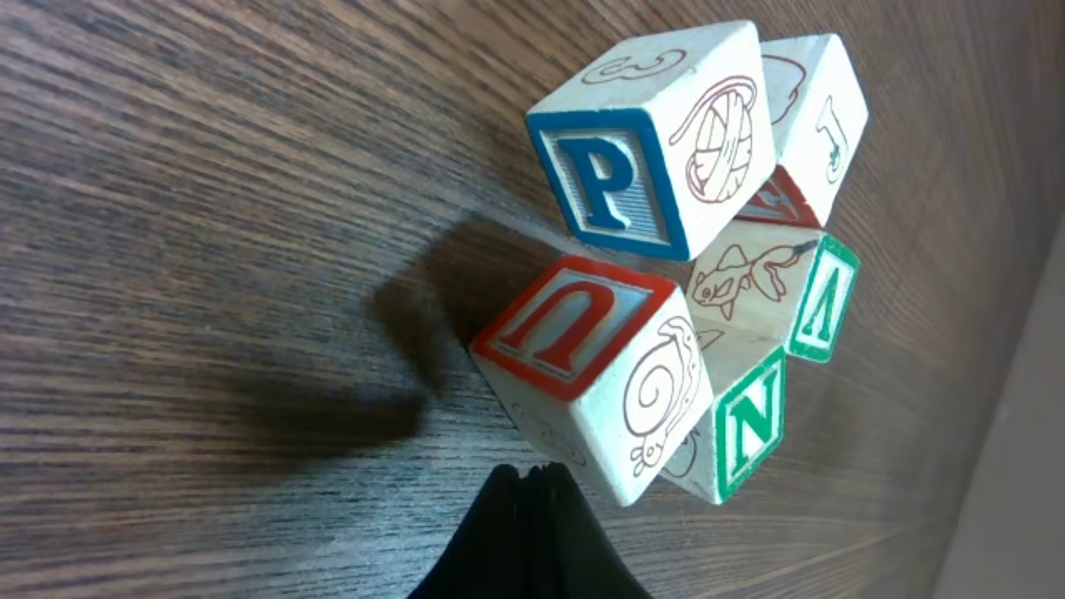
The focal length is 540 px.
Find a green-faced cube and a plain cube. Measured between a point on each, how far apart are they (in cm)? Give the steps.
Green-faced cube: at (774, 275), depth ≈ 12.9 cm
Plain cube: at (819, 113), depth ≈ 10.9 cm
Gap in the image plane ≈ 3.2 cm
Depth gap = 12.9 - 10.9 = 2.0 cm
Straight-line distance = sqrt(gap in the image plane^2 + depth gap^2) = sqrt(3.2^2 + 2.0^2) = 3.8 cm
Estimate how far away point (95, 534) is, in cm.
7.0
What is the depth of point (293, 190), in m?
0.076
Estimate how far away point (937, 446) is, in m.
0.427
